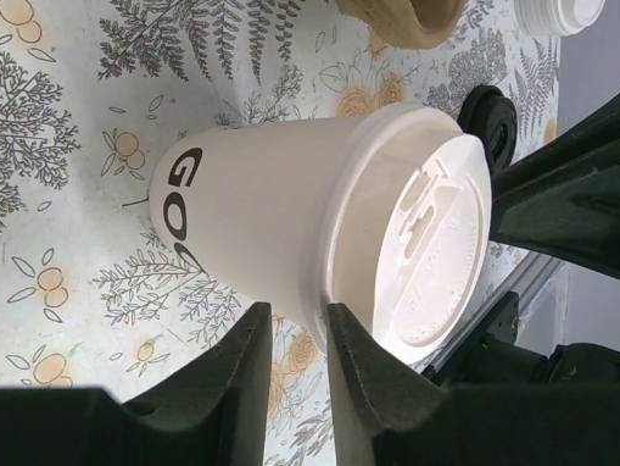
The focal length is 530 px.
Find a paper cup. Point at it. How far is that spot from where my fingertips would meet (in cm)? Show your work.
Where the fingertips would meet: pixel (300, 306), depth: about 14.9 cm
Paper cup: pixel (325, 210), depth: about 15.1 cm
Ahead = object depth - fingertip depth = 15.1 - 14.9 = 0.2 cm
Right of the fingertips: about 0.7 cm
Down from the fingertips: about -2.7 cm
Total distance = sqrt(ahead^2 + right^2 + down^2) = sqrt(0.2^2 + 0.7^2 + (-2.7)^2) = 2.8 cm
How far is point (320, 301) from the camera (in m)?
0.152
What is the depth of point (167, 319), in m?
0.246
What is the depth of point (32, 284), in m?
0.196
